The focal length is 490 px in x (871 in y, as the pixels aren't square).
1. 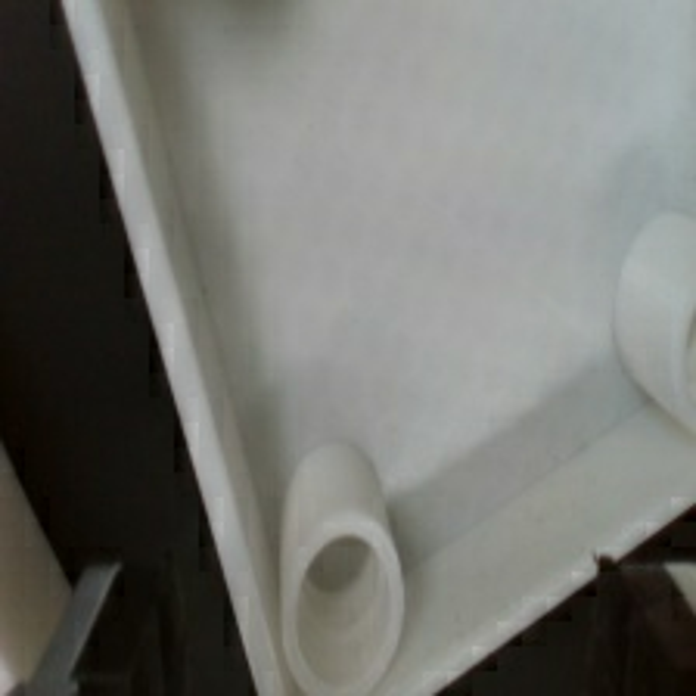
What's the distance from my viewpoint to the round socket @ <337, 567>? About 6.0 inches.
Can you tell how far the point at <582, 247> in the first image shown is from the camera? About 6.1 inches.
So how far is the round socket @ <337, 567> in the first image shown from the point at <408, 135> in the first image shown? About 3.0 inches.
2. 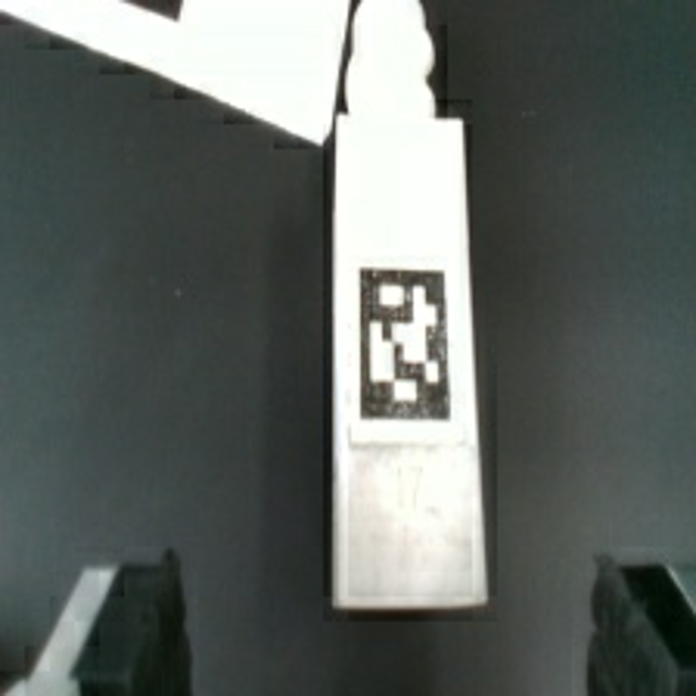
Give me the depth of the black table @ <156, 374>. About 5.3 inches.
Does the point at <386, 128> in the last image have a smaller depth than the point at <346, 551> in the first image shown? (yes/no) Yes.
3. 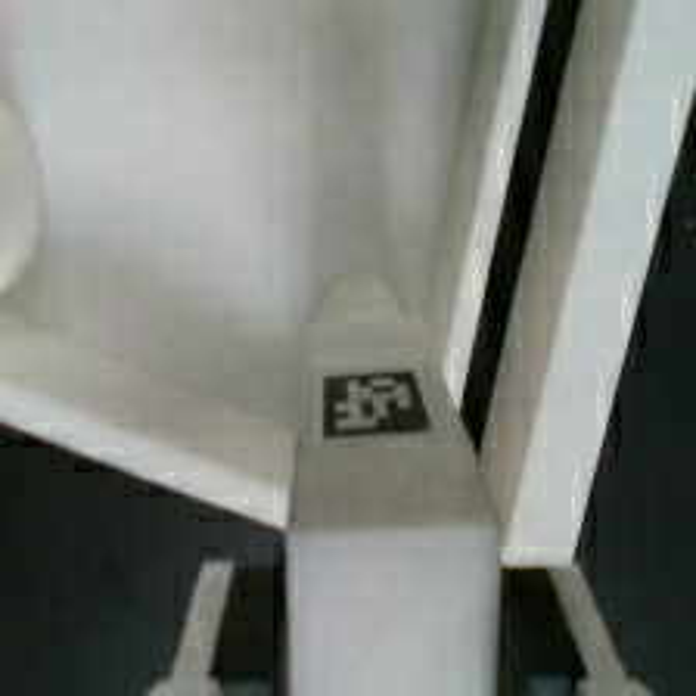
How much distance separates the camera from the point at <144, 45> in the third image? About 5.5 inches.
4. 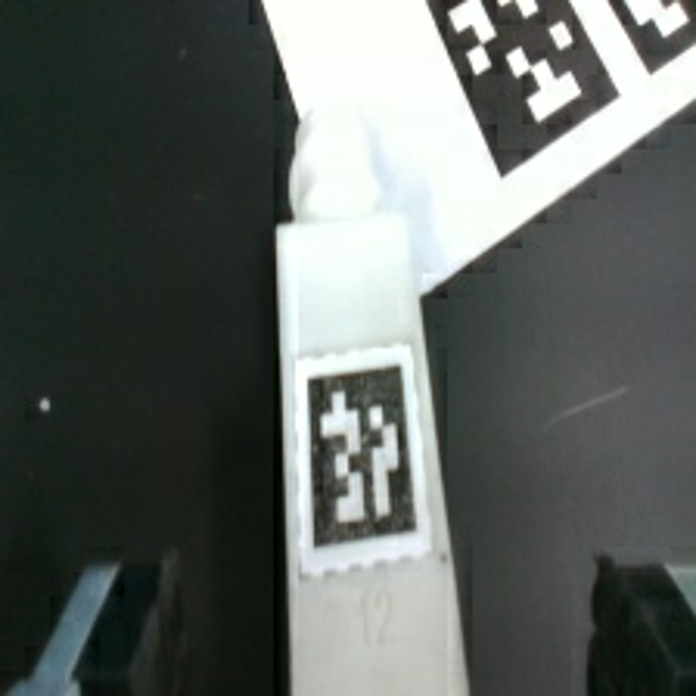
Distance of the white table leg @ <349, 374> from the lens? About 3.9 inches.
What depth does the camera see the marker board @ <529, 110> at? About 6.4 inches.
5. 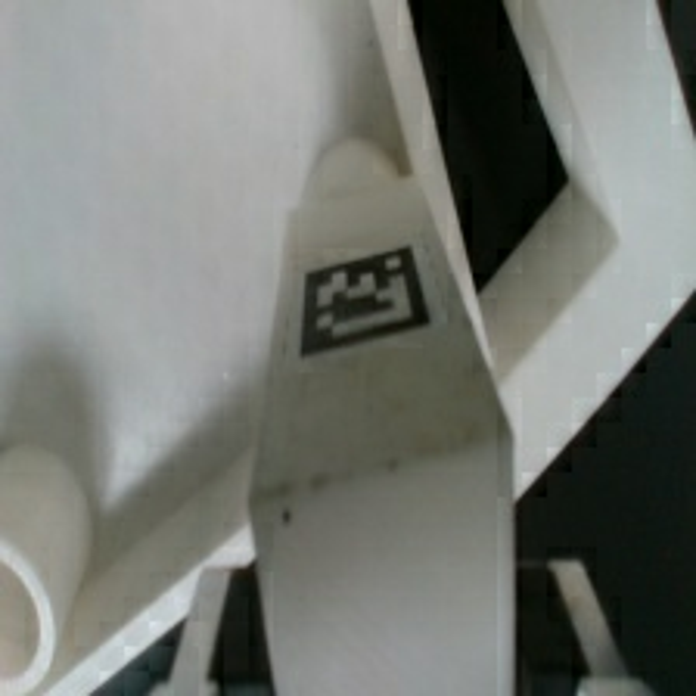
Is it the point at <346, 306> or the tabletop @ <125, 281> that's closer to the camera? The point at <346, 306>.
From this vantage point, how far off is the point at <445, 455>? About 2.4 inches.
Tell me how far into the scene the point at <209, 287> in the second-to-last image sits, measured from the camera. About 5.5 inches.
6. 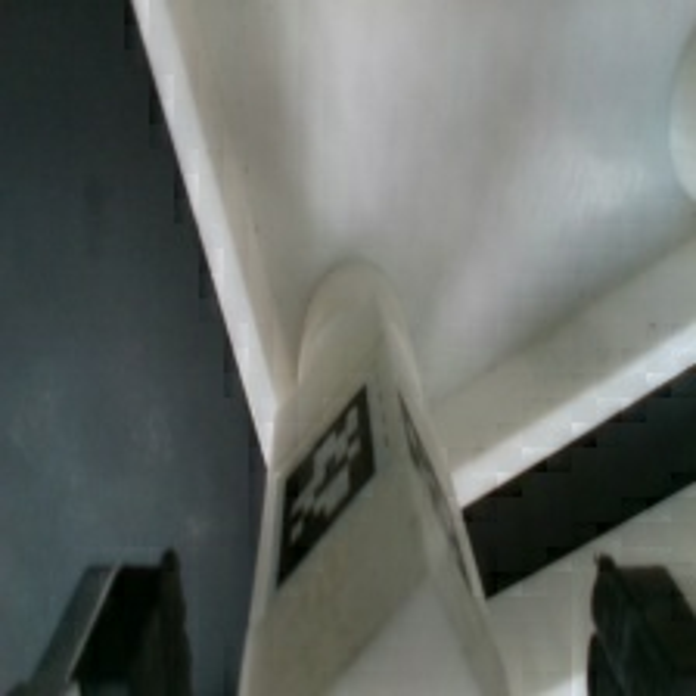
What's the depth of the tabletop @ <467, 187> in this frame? About 5.7 inches.
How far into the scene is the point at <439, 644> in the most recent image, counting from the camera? About 2.4 inches.
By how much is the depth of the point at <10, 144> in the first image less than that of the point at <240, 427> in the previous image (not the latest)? 1.3 inches.
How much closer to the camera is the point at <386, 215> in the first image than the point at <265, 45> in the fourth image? 1.0 inches.
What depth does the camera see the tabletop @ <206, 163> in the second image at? About 5.7 inches.
